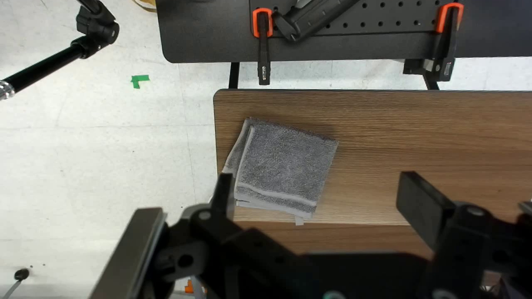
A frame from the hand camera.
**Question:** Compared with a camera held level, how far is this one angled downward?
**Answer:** 67°.

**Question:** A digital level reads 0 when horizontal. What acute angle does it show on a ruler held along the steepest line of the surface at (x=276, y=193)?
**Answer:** 6°.

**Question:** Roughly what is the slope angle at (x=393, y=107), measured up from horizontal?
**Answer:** 0°.

